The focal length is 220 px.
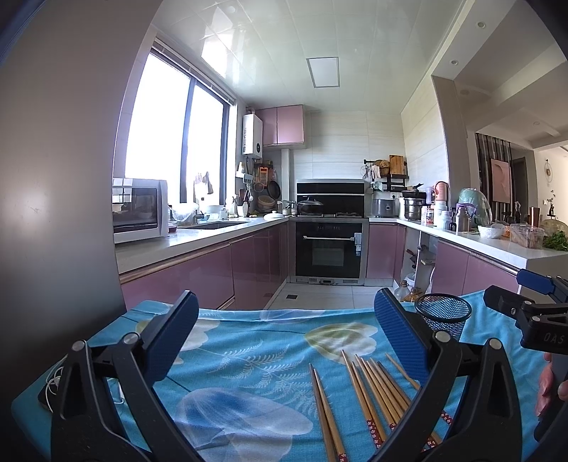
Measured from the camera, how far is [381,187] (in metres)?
2.675

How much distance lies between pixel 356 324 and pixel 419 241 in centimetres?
156.9

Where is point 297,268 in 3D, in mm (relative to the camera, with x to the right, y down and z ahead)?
(142, 456, 2577)

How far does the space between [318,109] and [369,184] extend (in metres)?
1.280

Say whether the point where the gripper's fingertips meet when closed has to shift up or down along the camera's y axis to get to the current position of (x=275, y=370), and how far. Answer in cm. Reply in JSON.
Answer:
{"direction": "down", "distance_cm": 16.1}

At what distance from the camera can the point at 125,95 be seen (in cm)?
85.0

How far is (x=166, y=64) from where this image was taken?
121.4 cm

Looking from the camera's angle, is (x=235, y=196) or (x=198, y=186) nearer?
(x=198, y=186)

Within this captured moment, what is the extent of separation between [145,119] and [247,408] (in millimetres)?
1683

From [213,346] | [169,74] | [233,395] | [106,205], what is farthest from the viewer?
[169,74]

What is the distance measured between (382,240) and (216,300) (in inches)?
75.94

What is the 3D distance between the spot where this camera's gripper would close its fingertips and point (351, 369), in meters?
0.223

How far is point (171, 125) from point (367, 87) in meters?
2.095

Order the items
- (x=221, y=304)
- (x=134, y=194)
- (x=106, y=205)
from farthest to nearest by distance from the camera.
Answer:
1. (x=221, y=304)
2. (x=134, y=194)
3. (x=106, y=205)

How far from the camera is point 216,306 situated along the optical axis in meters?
1.011

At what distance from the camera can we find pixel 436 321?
0.207m

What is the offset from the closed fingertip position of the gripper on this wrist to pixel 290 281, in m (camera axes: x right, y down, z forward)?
(0.055, 0.596, 2.486)

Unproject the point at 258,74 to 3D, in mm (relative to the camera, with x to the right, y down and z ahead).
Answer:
(-283, -1616, 1856)

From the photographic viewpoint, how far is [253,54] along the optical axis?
4.855ft

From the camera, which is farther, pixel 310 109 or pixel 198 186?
pixel 310 109

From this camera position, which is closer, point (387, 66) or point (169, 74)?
point (169, 74)

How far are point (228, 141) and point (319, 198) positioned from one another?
1357 mm

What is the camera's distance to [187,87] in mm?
1572

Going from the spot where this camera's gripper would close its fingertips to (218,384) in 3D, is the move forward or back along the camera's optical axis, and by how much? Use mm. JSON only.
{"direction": "forward", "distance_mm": 90}

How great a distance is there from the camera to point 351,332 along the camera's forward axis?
0.347 m

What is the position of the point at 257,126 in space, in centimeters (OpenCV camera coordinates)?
(-36.4, -133.2, 259.7)

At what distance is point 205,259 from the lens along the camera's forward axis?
926 millimetres
